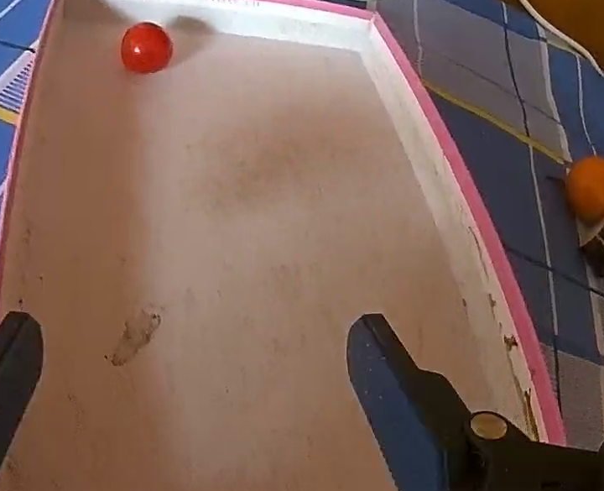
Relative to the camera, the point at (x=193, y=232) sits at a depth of 19.6 centimeters.
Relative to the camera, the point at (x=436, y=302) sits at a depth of 21.8 centimeters.
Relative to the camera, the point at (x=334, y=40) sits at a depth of 29.5 centimeters.
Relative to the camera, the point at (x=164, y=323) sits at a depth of 17.2 centimeters.
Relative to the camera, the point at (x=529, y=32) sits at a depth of 42.7 centimeters.
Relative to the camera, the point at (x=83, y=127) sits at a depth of 20.7 centimeters.
